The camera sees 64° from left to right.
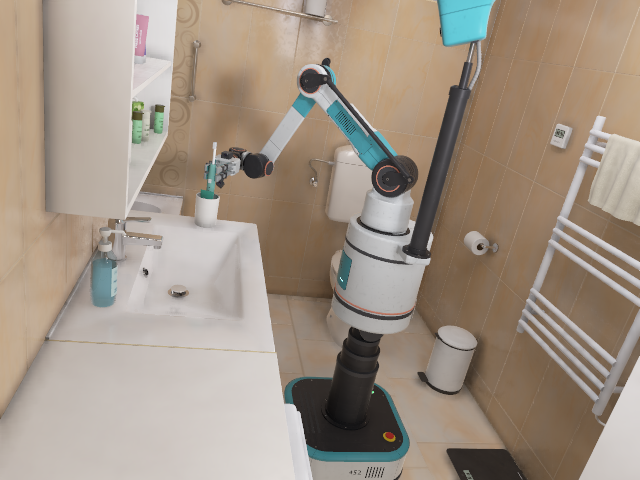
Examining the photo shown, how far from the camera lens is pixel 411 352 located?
2908 millimetres

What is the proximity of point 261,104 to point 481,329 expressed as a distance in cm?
166.4

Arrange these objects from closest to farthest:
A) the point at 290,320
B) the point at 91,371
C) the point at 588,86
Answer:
the point at 91,371, the point at 588,86, the point at 290,320

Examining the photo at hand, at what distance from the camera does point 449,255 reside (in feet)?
9.96

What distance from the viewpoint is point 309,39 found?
268.5 cm

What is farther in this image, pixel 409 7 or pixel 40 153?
pixel 409 7

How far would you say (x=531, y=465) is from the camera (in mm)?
2137

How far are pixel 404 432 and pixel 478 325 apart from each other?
878 mm

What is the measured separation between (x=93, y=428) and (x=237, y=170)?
44.86 inches

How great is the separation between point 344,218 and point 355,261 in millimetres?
1304

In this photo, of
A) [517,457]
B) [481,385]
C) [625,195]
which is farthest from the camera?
[481,385]

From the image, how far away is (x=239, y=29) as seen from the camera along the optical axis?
2.61 meters

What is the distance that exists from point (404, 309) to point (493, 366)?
3.304 ft

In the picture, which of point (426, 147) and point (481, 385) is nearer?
point (481, 385)

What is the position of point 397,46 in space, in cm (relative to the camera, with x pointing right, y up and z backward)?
(42.1, 105.2, -277.4)

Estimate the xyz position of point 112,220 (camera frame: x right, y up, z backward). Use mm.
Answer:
(-546, 51, -1342)

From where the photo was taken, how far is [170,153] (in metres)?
2.80

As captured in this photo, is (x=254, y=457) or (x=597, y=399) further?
(x=597, y=399)

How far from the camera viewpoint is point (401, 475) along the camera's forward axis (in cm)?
204.7

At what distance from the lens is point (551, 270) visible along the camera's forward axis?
7.030ft

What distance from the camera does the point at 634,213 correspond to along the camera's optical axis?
163.2 centimetres

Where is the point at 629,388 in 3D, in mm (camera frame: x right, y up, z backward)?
(714, -343, -1177)

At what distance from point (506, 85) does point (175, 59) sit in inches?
67.15
